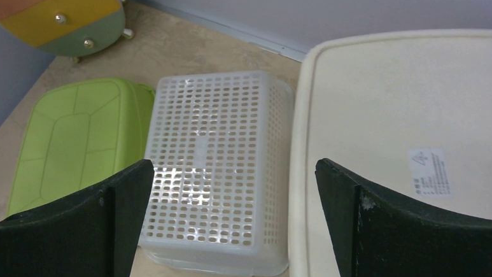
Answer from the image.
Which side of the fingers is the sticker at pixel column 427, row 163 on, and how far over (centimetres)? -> Right by 18.4 cm.
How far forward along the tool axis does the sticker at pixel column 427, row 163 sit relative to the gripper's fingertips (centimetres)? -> 5.9 cm.
